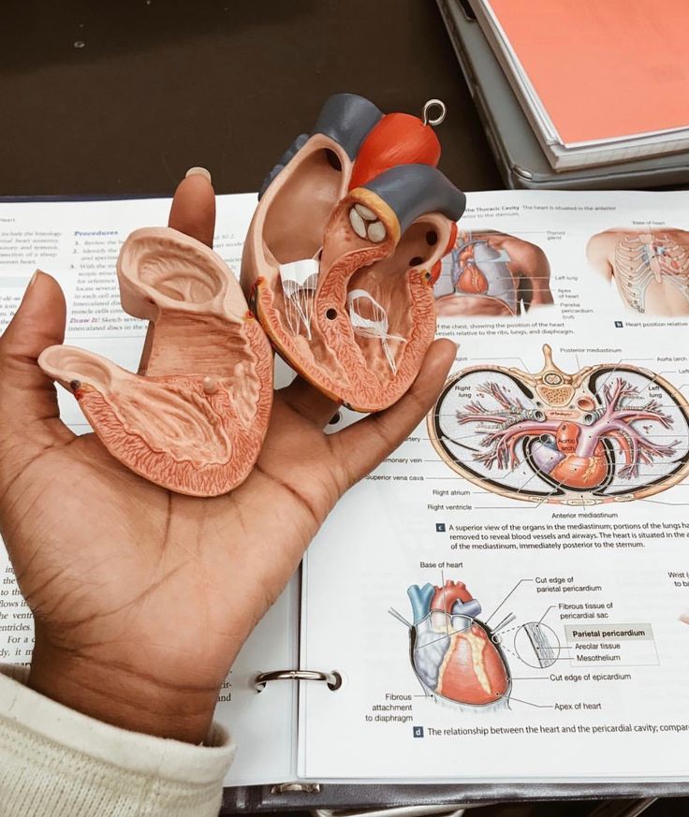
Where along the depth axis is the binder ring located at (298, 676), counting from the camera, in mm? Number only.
397
